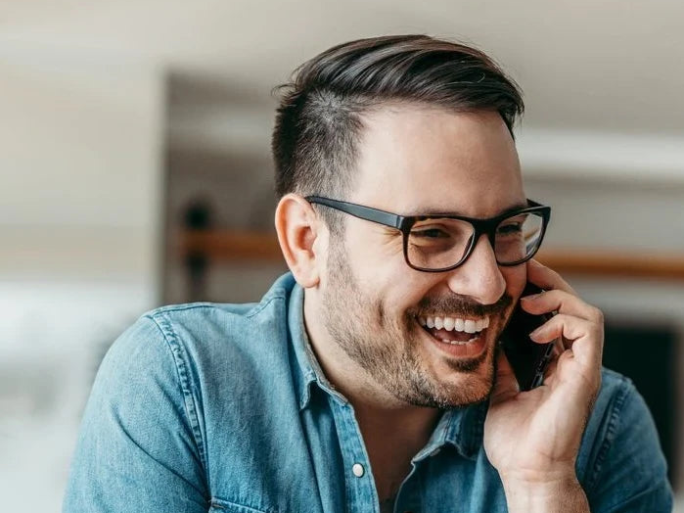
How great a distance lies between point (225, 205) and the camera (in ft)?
5.36

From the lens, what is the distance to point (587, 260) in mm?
2802

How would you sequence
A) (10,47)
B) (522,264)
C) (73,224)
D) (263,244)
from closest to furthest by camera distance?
(522,264) → (10,47) → (73,224) → (263,244)

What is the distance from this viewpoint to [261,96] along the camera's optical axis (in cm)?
111

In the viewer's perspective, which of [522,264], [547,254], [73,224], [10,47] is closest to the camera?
[522,264]

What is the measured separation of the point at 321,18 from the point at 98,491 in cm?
66

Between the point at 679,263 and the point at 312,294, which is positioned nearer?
the point at 312,294

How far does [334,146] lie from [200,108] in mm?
517

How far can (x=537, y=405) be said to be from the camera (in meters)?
0.82

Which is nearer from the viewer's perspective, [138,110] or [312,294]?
[312,294]

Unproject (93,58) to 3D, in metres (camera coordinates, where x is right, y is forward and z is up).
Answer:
(-0.35, 1.29, 0.28)

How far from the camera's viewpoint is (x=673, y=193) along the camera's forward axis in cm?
282

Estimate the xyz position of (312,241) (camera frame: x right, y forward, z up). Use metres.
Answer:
(-0.03, 0.84, 0.01)

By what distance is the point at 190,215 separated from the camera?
6.21 feet

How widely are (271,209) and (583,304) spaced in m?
0.34

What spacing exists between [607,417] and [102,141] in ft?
2.55

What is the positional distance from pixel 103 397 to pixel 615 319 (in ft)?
8.04

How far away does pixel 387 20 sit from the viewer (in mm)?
1091

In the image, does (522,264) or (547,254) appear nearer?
(522,264)

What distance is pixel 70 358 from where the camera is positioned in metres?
1.29

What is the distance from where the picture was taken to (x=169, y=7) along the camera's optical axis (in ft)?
4.35

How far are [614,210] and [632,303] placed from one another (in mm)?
339

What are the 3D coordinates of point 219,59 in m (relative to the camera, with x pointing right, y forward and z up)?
(-0.18, 1.36, 0.30)
